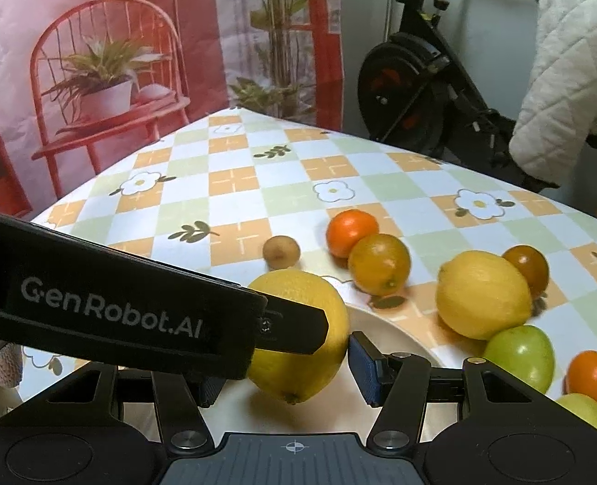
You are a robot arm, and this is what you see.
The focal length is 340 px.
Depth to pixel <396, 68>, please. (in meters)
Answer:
Pixel <396, 68> sits about 1.095 m away.
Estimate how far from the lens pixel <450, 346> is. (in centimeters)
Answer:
About 20.2 cm from the camera.
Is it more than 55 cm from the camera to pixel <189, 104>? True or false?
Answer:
True.
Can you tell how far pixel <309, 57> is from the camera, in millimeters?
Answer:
945 mm or so.
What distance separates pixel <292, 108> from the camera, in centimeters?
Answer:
Close to 102.3 cm.
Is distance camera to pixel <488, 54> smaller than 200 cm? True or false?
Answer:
True.
